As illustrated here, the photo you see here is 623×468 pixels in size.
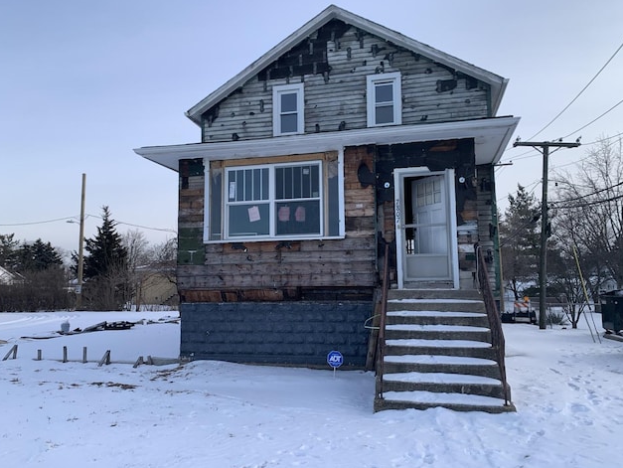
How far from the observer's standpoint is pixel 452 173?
8.93 m

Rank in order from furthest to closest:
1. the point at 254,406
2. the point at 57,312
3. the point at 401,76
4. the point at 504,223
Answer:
1. the point at 504,223
2. the point at 57,312
3. the point at 401,76
4. the point at 254,406

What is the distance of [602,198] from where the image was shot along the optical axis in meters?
29.8

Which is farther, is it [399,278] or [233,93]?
[233,93]

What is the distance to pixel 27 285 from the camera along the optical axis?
32.3 m

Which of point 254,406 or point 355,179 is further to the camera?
point 355,179

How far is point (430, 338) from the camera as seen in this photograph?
7.11 metres

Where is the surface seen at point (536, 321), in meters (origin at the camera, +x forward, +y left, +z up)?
(24.48, -11.71, -4.56)

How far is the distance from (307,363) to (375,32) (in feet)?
24.2

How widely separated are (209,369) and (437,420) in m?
5.08

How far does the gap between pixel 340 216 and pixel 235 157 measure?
99.5 inches

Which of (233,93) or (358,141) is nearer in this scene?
(358,141)

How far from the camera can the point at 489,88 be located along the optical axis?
1005 centimetres

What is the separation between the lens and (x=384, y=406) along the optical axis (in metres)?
5.85

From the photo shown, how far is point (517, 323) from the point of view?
24385 millimetres

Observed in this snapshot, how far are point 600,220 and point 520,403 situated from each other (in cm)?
2913

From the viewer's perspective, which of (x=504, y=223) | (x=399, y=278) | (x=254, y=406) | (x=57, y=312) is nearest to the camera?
(x=254, y=406)

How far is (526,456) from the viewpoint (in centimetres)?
437

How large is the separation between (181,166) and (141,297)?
33507mm

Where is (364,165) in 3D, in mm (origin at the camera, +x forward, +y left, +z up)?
(9197, -1034, 1347)

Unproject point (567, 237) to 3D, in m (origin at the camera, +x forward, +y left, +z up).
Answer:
(33.79, -18.45, -0.29)

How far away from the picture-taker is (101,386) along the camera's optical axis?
7.91m

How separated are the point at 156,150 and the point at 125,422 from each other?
563cm
